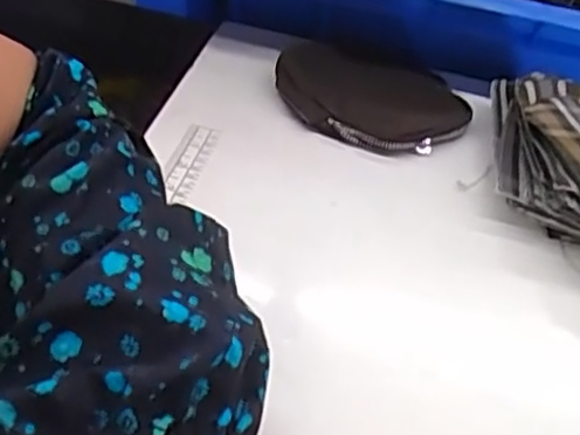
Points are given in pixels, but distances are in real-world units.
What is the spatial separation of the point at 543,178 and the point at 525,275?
2.56 inches

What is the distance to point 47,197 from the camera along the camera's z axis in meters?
0.306

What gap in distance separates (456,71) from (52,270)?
44.3cm

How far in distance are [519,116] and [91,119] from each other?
30.8 cm

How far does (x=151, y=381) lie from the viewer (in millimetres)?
235

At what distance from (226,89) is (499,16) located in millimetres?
226

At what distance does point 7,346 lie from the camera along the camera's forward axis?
242 mm

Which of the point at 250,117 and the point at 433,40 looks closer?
the point at 250,117

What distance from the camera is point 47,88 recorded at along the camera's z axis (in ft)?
1.118

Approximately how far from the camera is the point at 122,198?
320mm

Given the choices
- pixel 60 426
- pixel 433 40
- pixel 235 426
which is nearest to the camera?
pixel 60 426

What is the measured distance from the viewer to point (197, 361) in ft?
0.791

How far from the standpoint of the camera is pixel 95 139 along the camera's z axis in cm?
33.1

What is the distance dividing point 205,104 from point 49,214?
236mm

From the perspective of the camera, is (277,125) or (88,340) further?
(277,125)

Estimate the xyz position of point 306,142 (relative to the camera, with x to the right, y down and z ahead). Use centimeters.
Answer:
(1.2, -5.2, 51.3)

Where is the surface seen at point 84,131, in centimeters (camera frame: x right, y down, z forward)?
(-9.2, -3.8, 32.9)

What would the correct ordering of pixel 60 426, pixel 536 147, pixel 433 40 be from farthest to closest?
pixel 433 40 → pixel 536 147 → pixel 60 426

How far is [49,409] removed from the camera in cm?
22.9

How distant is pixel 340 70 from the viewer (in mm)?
600

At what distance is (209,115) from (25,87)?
0.183m

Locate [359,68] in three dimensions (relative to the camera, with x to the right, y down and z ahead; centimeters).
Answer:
(5.7, -12.3, 61.0)

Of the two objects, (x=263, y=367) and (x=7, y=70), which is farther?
(x=7, y=70)
